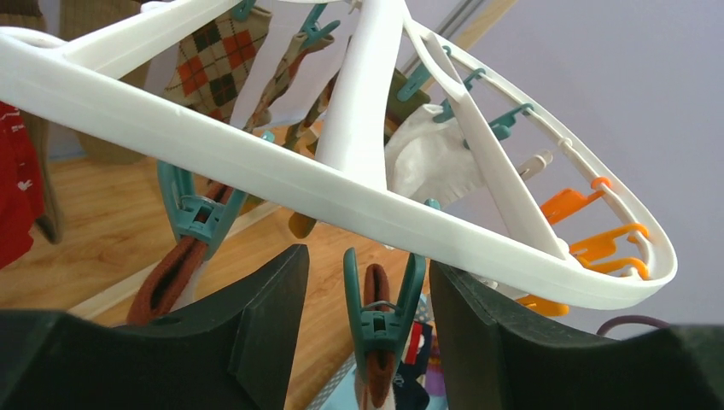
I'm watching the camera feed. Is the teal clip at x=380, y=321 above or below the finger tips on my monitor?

below

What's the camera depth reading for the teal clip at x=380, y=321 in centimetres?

around 13.3 cm

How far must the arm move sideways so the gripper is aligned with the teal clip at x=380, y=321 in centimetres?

right by 0.6 cm

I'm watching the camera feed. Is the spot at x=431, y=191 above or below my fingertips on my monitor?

above

